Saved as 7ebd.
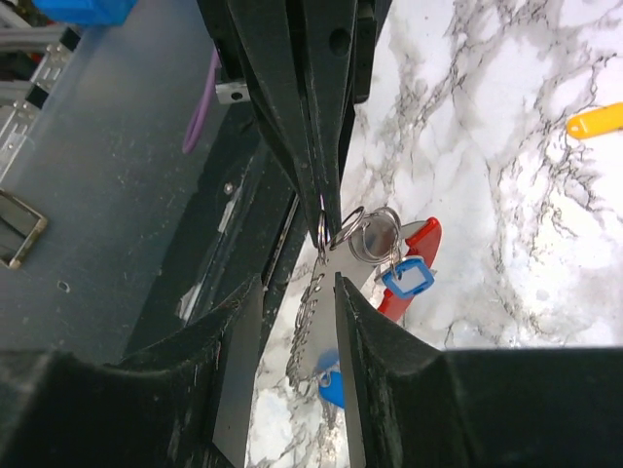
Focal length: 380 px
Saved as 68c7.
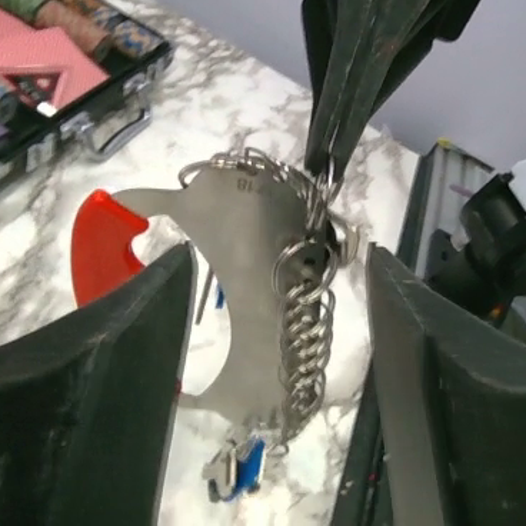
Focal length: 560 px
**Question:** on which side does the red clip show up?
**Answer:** left

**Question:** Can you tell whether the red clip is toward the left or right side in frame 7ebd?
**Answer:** right

